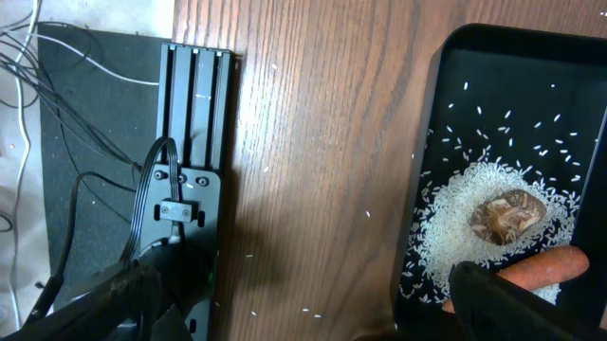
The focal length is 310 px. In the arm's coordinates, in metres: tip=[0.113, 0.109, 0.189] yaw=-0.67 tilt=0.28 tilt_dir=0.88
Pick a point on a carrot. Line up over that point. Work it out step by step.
Carrot: at (560, 264)
Going straight down, the gripper lands at: (303, 169)
Gap right in the image ≈ 0.234 m
Gap up in the image ≈ -0.080 m
Image right, in the arm's axes = (cos(yaw), sin(yaw)) = (cos(-0.67), sin(-0.67)) = (0.784, -0.621)
Image up, in the arm's axes = (-sin(yaw), cos(yaw)) = (0.621, 0.784)
Move = gap right × image right + gap up × image up = 0.234 × (0.784, -0.621) + (-0.080) × (0.621, 0.784) = (0.134, -0.208) m
Target = tip + move = (0.113, 0.109) + (0.134, -0.208) = (0.247, -0.099) m
Distance to move = √(0.134² + (-0.208)²) = 0.247 m
Lined up before the move (within 0.02 m)? 0.247 ≥ 0.02, so no
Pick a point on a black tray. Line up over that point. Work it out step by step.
Black tray: at (534, 72)
Going straight down, the gripper lands at: (303, 169)
Gap right in the image ≈ 0.205 m
Gap up in the image ≈ 0.092 m
Image right, in the arm's axes = (cos(yaw), sin(yaw)) = (cos(-0.67), sin(-0.67)) = (0.784, -0.621)
Image up, in the arm's axes = (-sin(yaw), cos(yaw)) = (0.621, 0.784)
Move = gap right × image right + gap up × image up = 0.205 × (0.784, -0.621) + 0.092 × (0.621, 0.784) = (0.218, -0.055) m
Target = tip + move = (0.113, 0.109) + (0.218, -0.055) = (0.331, 0.054) m
Distance to move = √(0.218² + (-0.055)²) = 0.225 m
Lined up before the move (within 0.02 m)? 0.225 ≥ 0.02, so no
